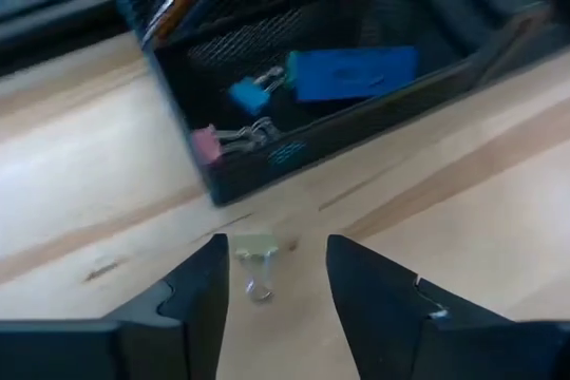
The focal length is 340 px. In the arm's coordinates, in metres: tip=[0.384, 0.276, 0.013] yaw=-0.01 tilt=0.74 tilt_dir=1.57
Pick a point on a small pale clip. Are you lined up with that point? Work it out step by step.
Small pale clip: at (257, 263)
Spot straight below the gripper: (281, 265)
Offset right in the picture: about -0.009 m
Offset up in the picture: about 0.001 m
Picture right, in the arm's axes = (cos(yaw), sin(yaw)) = (cos(-0.01), sin(-0.01)) = (1.000, -0.010)
Picture up, in the arm's axes = (-sin(yaw), cos(yaw)) = (0.010, 1.000)
Move = offset right * picture right + offset up * picture up = -0.009 * (1.000, -0.010) + 0.001 * (0.010, 1.000) = (-0.009, 0.001) m
New position = tip + move = (0.384, 0.276) + (-0.009, 0.001) = (0.375, 0.277) m
Distance to move = sqrt((-0.009)^2 + 0.001^2) = 0.009 m
Lined up (within 0.02 m)? 0.009 < 0.02, so yes
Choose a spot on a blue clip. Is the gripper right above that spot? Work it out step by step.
Blue clip: at (253, 94)
Spot straight below the gripper: (281, 265)
Offset right in the picture: about -0.010 m
Offset up in the picture: about 0.074 m
Picture right, in the arm's axes = (cos(yaw), sin(yaw)) = (cos(-0.01), sin(-0.01)) = (1.000, -0.010)
Picture up, in the arm's axes = (-sin(yaw), cos(yaw)) = (0.010, 1.000)
Move = offset right * picture right + offset up * picture up = -0.010 * (1.000, -0.010) + 0.074 * (0.010, 1.000) = (-0.009, 0.074) m
New position = tip + move = (0.384, 0.276) + (-0.009, 0.074) = (0.375, 0.350) m
Distance to move = sqrt((-0.009)^2 + 0.074^2) = 0.075 m
Lined up (within 0.02 m)? 0.075 >= 0.02, so no
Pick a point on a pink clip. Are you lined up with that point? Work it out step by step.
Pink clip: at (214, 143)
Spot straight below the gripper: (281, 265)
Offset right in the picture: about -0.027 m
Offset up in the picture: about 0.051 m
Picture right, in the arm's axes = (cos(yaw), sin(yaw)) = (cos(-0.01), sin(-0.01)) = (1.000, -0.010)
Picture up, in the arm's axes = (-sin(yaw), cos(yaw)) = (0.010, 1.000)
Move = offset right * picture right + offset up * picture up = -0.027 * (1.000, -0.010) + 0.051 * (0.010, 1.000) = (-0.026, 0.051) m
New position = tip + move = (0.384, 0.276) + (-0.026, 0.051) = (0.358, 0.327) m
Distance to move = sqrt((-0.026)^2 + 0.051^2) = 0.057 m
Lined up (within 0.02 m)? 0.057 >= 0.02, so no
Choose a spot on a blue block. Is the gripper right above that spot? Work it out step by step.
Blue block: at (352, 72)
Spot straight below the gripper: (281, 265)
Offset right in the picture: about 0.031 m
Offset up in the picture: about 0.078 m
Picture right, in the arm's axes = (cos(yaw), sin(yaw)) = (cos(-0.01), sin(-0.01)) = (1.000, -0.010)
Picture up, in the arm's axes = (-sin(yaw), cos(yaw)) = (0.010, 1.000)
Move = offset right * picture right + offset up * picture up = 0.031 * (1.000, -0.010) + 0.078 * (0.010, 1.000) = (0.032, 0.078) m
New position = tip + move = (0.384, 0.276) + (0.032, 0.078) = (0.416, 0.354) m
Distance to move = sqrt(0.032^2 + 0.078^2) = 0.084 m
Lined up (within 0.02 m)? 0.084 >= 0.02, so no
